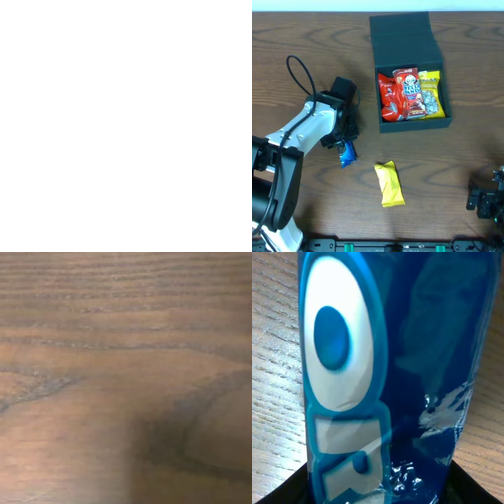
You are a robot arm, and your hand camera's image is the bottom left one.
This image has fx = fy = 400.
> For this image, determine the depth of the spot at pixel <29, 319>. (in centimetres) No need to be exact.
20 centimetres.
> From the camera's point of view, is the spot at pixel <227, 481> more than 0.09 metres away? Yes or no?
Yes.
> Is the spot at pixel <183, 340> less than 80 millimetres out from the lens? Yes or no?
No.
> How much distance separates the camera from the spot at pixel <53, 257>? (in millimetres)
215 millimetres.
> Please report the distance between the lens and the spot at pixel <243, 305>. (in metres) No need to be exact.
0.19 metres.
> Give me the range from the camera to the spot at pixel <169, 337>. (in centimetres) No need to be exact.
19 centimetres.
